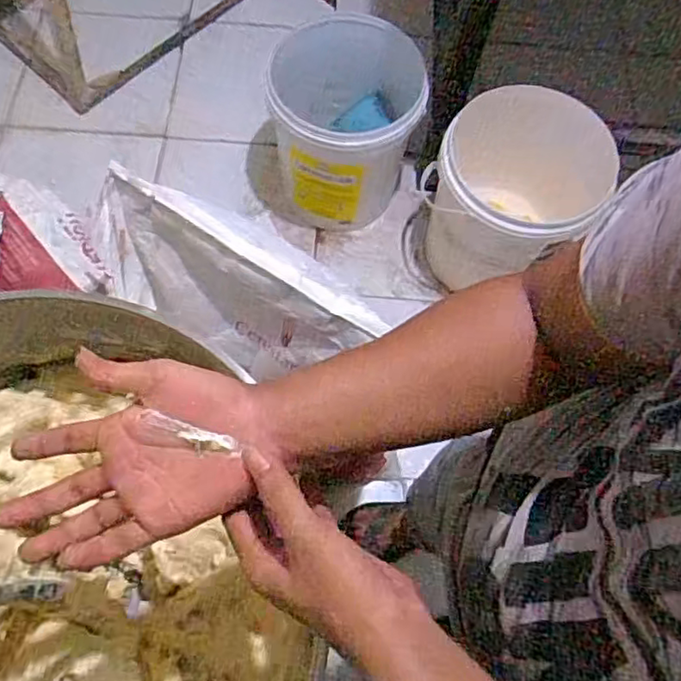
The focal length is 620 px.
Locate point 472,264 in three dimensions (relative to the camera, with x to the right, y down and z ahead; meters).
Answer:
(0.290, -0.167, 1.376)

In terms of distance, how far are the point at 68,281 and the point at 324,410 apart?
3.384 ft

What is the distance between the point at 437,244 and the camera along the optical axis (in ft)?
4.70

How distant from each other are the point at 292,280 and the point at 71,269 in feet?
2.32

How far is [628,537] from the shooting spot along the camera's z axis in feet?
0.88

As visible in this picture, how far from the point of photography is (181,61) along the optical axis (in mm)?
1941

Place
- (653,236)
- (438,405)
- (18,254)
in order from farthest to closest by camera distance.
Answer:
(18,254) → (438,405) → (653,236)

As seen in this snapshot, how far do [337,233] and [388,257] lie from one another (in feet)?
0.48

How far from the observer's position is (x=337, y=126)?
1438 millimetres

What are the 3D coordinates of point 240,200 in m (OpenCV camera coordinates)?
(-0.261, -0.366, 1.610)

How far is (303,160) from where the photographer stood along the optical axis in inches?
51.23

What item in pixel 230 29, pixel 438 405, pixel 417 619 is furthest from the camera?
pixel 230 29

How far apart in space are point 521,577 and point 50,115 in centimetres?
203.3

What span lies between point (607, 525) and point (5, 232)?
1.20 metres

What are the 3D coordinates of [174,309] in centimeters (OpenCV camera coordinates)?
(-21.7, -4.1, 80.7)

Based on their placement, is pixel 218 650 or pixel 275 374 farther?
pixel 275 374

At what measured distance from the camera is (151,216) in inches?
28.87

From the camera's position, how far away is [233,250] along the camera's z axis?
27.02 inches

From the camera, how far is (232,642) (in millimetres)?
580

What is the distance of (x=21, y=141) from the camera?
1687 mm

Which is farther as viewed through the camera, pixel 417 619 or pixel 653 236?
pixel 417 619

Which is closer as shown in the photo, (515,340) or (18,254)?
(515,340)

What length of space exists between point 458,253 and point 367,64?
0.46 metres
